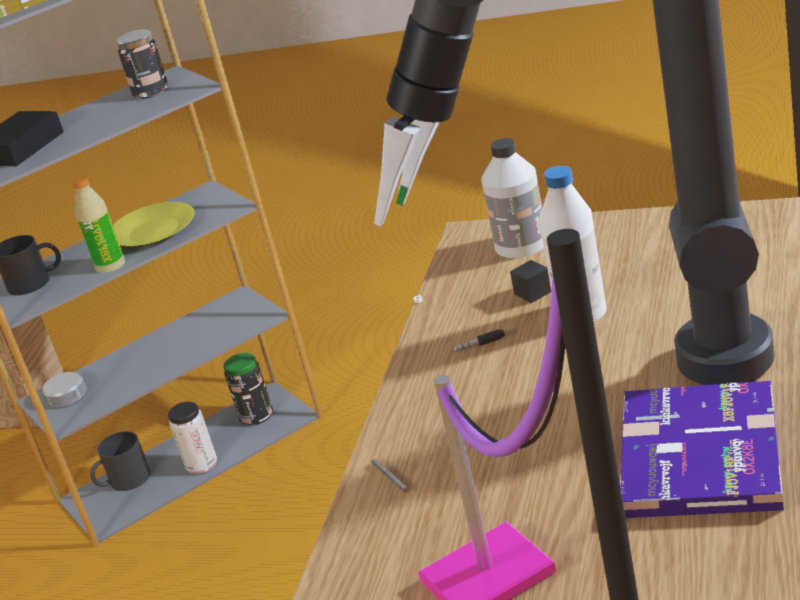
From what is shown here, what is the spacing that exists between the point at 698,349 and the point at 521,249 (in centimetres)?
36.6

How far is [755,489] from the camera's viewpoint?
1.280 m

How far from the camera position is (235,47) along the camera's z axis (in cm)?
526.2

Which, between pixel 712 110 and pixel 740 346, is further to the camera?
pixel 740 346

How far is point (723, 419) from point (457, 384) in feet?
1.041

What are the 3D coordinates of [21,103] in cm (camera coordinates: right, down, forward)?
(-144.3, -74.9, 529.8)

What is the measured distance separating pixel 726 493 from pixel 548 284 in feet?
1.518

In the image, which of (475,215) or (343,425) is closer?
(343,425)

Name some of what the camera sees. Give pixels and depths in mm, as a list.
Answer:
- plug (482, 339): 1614 mm
- box (700, 451): 1342 mm

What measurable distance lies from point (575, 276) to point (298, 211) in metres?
3.144

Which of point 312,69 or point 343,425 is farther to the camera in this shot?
point 312,69

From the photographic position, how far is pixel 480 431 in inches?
44.94

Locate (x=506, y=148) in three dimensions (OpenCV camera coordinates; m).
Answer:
(0.132, -0.188, 1.722)

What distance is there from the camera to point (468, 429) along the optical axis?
1.163m

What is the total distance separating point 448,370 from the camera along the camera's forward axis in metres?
1.591

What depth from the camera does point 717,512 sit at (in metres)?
1.292

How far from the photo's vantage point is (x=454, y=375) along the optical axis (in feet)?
5.184

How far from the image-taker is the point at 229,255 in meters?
3.845
